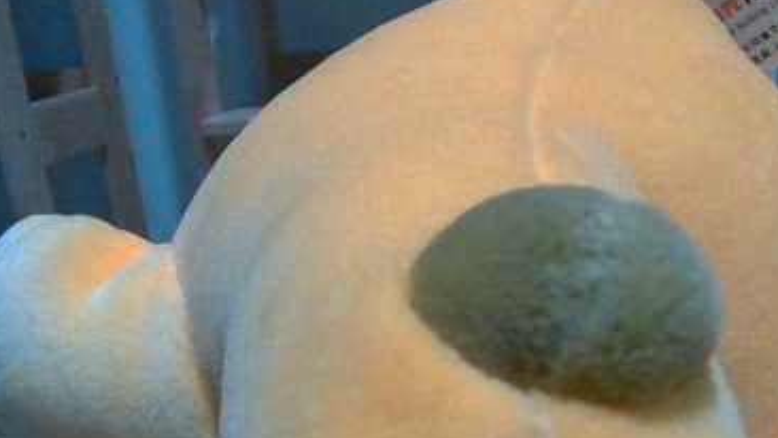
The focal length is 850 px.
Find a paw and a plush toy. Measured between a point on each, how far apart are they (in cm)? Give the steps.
Paw: at (564, 292), depth ≈ 6.1 cm
Plush toy: at (534, 337), depth ≈ 6.1 cm
Offset across the image ≈ 0.4 cm
Depth offset = 6.1 − 6.1 = 0.0 cm
Straight-line distance = √(offset across the image² + depth offset²) = √(0.4² + 0.0²) = 0.4 cm
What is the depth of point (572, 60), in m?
0.11
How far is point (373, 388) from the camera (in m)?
0.07
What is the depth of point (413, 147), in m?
0.09
